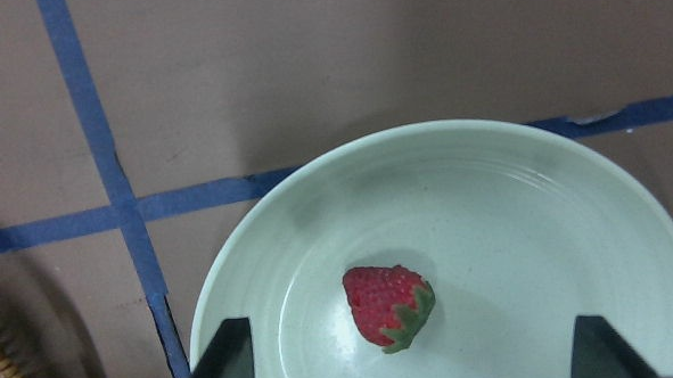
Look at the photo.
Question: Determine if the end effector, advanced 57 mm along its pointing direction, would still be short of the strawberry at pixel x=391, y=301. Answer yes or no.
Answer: no

